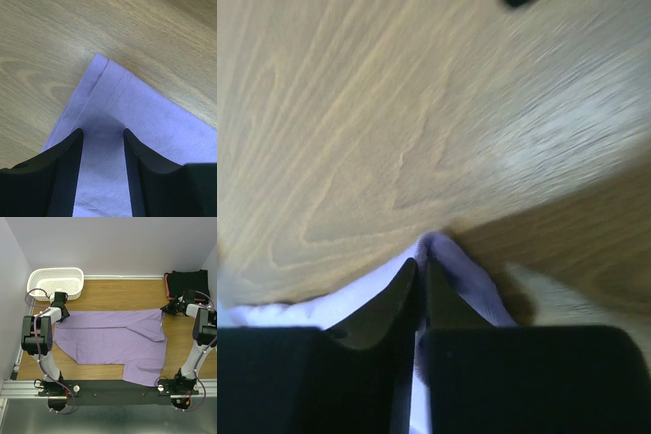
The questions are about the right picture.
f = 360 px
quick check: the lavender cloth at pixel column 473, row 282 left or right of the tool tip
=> Right.
